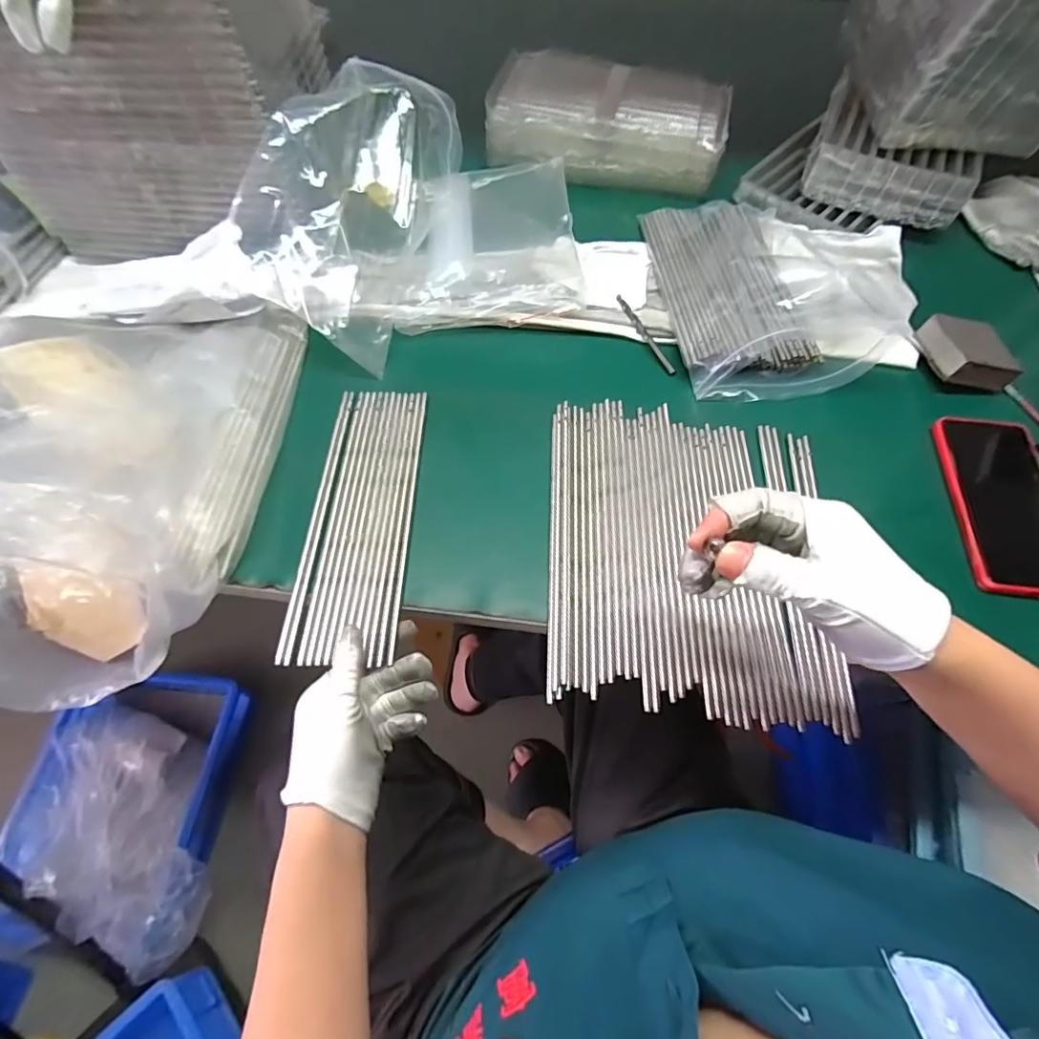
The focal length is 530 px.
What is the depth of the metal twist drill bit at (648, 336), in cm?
53.6
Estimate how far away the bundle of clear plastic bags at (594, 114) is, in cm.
65.1
